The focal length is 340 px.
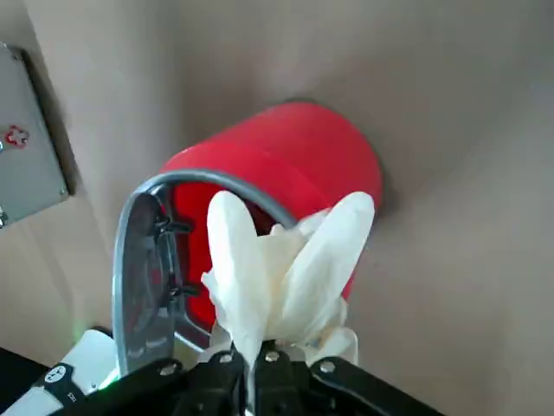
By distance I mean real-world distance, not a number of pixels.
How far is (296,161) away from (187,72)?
0.255 meters

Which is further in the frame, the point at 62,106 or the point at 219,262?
the point at 62,106

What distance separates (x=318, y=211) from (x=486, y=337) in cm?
33.6

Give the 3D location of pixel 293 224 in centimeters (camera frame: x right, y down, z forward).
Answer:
(0.9, 0.9, 19.2)

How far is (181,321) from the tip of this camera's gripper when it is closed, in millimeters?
145

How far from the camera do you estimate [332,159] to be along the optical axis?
0.869 feet

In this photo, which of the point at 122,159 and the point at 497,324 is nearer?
the point at 497,324

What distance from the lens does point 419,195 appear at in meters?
0.362

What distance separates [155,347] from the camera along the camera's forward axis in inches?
10.18

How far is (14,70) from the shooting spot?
0.488 m

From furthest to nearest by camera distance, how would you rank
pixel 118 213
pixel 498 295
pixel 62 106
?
pixel 118 213
pixel 62 106
pixel 498 295

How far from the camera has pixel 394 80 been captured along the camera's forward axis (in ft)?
1.062

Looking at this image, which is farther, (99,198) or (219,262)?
(99,198)

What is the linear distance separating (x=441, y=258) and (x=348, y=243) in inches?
10.95

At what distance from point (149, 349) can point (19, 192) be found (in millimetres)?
417

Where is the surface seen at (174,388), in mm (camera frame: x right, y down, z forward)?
(-27, 47, 87)

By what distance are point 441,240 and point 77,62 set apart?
1.733 ft

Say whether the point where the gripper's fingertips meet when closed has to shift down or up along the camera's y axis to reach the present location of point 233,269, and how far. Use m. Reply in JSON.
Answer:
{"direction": "up", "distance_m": 0.029}

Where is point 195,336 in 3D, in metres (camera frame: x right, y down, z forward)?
(-0.069, 0.106, 0.278)

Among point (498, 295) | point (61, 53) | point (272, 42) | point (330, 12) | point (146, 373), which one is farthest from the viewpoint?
point (61, 53)

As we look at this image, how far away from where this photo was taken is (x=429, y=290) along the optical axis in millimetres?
406

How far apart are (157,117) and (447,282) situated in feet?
1.389

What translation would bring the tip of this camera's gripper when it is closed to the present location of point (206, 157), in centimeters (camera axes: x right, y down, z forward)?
(-3.8, -8.8, 6.0)

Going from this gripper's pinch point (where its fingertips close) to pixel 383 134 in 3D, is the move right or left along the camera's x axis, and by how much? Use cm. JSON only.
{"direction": "right", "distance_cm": 11.9}

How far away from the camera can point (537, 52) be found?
0.904ft

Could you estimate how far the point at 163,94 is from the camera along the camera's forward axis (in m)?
0.432

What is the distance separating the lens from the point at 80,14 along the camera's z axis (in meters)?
0.428
